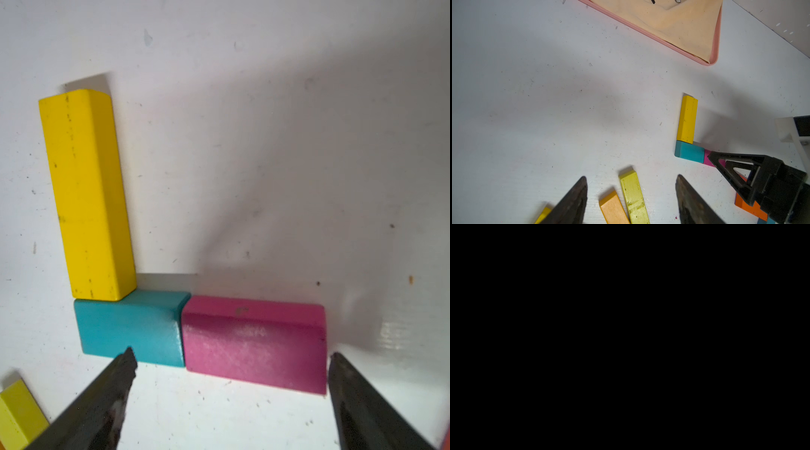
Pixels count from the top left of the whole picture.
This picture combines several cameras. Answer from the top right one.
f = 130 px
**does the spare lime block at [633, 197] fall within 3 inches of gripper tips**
no

